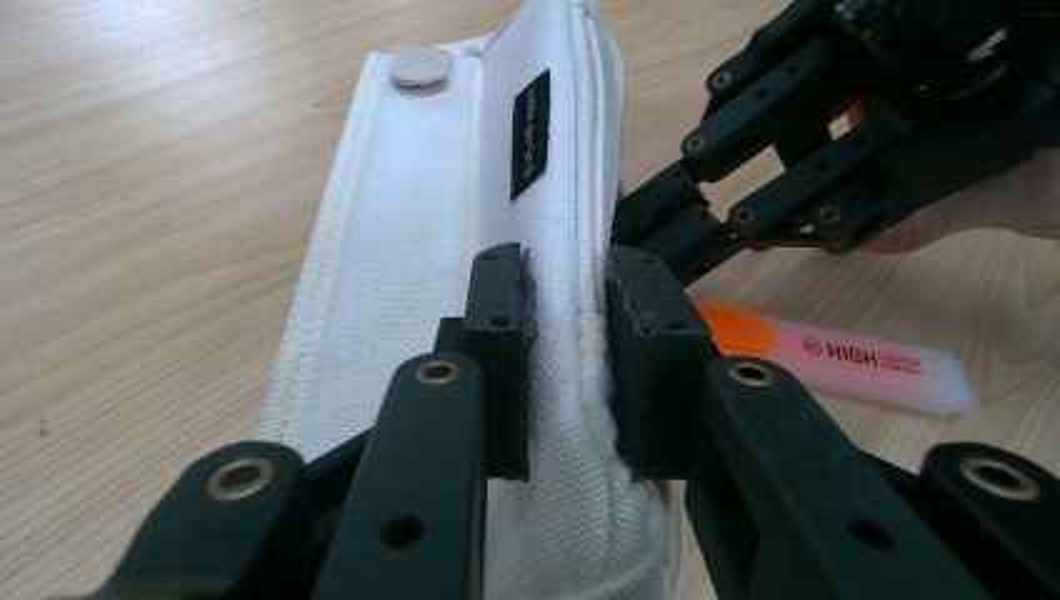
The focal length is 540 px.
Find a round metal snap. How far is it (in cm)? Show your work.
Location: (416, 66)
Opposite edges: (391, 68), (448, 68)
Size in the image = 448 - 391 = 57 px
True size ≈ 2.5 cm
Depth = focal length * true size / size in the image = 540 * 2.5 / 57 = 23.7 cm
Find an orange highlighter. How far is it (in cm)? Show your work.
Location: (836, 368)
Opposite edges: (826, 390), (838, 334)
Size in the image = sqrt((838 - 826)^2 + (390 - 334)^2) = 57 px
True size ≈ 2.2 cm
Depth = focal length * true size / size in the image = 540 * 2.2 / 57 = 20.8 cm
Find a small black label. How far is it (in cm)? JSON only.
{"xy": [533, 131], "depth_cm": 15.7}
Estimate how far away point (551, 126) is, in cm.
14.7
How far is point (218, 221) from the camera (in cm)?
20.4
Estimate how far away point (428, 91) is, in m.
0.229
